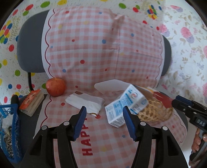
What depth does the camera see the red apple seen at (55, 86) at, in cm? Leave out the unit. 24.6
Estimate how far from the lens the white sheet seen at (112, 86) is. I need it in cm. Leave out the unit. 35.1
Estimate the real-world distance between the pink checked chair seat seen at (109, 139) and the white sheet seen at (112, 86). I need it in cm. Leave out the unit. 23.1
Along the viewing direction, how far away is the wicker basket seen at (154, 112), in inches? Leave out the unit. 7.1
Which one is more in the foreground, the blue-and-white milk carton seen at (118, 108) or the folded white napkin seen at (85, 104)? blue-and-white milk carton
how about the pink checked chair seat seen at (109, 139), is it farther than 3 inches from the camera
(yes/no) Yes
